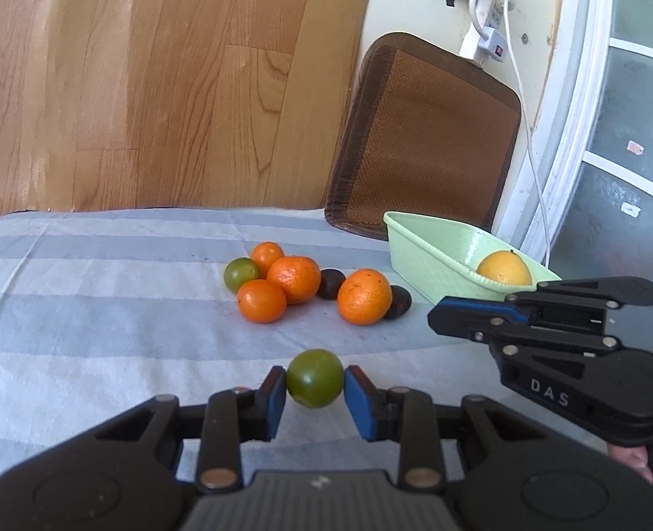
Depth reading at the surface at (534, 208)? Answer: 64.5 centimeters
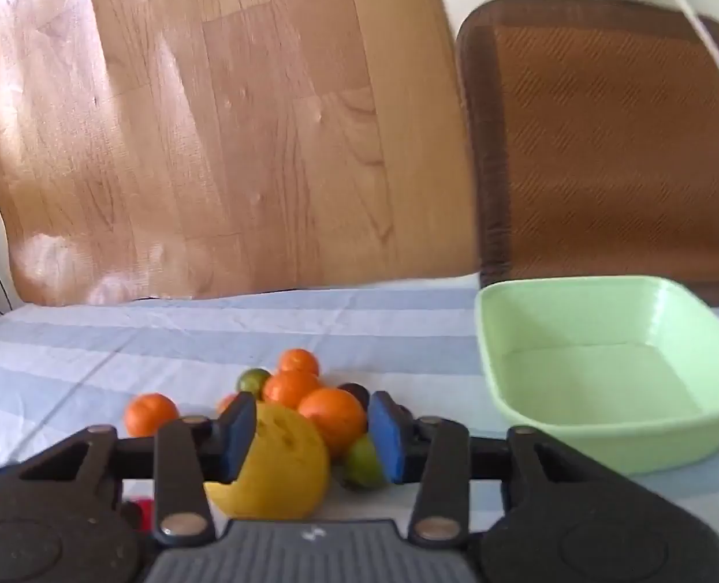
Depth reading at the surface at (39, 537)? Answer: 4.1 centimeters
